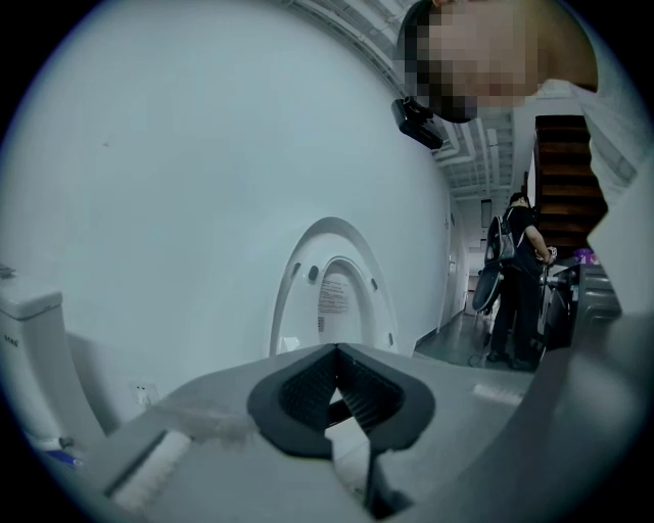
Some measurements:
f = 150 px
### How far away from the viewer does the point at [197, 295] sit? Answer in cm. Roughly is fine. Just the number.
27

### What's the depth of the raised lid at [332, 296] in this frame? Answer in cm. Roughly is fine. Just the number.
43

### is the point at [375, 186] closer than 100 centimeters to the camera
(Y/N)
Y.

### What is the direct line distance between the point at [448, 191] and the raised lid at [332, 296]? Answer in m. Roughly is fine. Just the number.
2.64

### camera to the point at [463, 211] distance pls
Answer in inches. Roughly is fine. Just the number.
102

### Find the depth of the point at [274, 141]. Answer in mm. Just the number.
364

